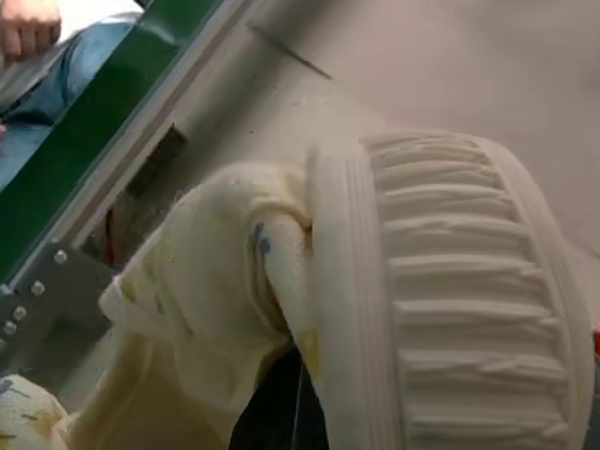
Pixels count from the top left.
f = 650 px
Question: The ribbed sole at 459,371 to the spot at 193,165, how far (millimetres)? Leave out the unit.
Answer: 423

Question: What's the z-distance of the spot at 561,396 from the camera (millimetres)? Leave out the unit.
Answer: 58

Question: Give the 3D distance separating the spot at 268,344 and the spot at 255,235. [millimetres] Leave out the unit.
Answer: 15

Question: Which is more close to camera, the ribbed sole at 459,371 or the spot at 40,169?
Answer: ribbed sole at 459,371

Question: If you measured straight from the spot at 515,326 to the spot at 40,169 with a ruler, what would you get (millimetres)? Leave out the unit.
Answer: 429

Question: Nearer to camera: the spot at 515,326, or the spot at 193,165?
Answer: spot at 515,326

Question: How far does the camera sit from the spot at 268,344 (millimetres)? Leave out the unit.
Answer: 79

